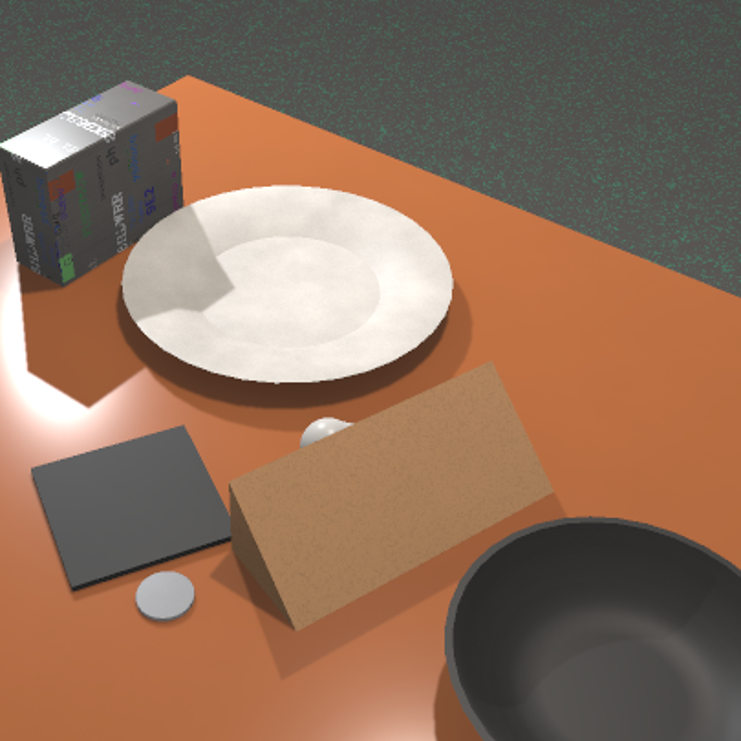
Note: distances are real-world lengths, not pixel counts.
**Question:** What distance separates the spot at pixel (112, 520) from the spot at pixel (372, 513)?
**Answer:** 11.1cm

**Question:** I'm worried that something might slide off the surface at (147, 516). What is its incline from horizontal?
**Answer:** 0°

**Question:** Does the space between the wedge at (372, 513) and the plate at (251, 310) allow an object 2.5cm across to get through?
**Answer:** Yes

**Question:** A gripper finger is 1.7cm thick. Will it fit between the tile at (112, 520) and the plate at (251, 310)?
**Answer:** Yes

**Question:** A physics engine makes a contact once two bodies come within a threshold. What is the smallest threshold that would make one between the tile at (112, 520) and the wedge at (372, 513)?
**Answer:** 0.3cm

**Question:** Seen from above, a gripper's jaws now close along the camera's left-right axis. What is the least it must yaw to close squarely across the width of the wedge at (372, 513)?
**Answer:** 52°

